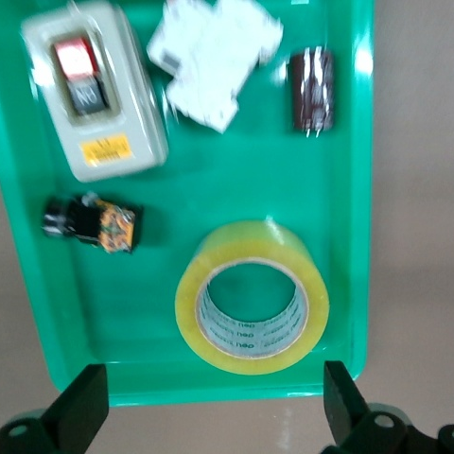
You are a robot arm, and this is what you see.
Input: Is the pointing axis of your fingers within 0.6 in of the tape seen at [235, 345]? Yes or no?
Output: no
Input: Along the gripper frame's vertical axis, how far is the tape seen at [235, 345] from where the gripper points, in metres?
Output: 0.038 down
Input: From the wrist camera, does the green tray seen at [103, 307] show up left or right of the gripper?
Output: left
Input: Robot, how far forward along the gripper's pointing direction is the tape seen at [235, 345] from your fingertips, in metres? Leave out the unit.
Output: 0.118
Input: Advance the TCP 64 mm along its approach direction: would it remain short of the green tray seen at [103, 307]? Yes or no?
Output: yes
